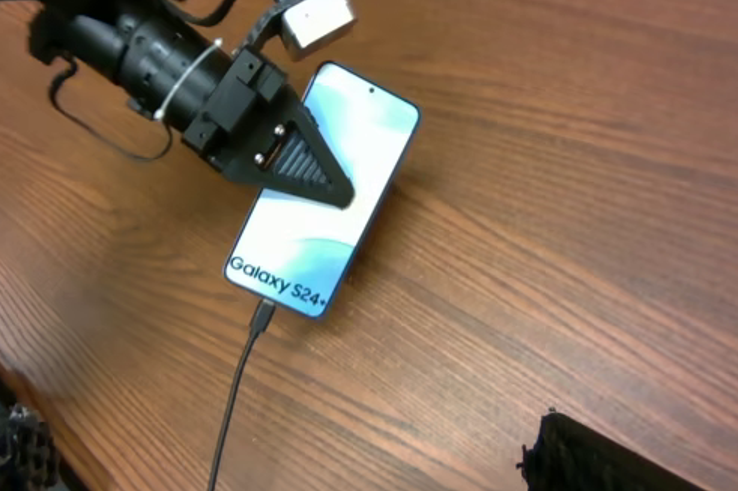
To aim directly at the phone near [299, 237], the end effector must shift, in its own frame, down.
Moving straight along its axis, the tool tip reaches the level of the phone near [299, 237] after 24.1 cm.
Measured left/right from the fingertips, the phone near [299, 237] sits 0.3 cm left.
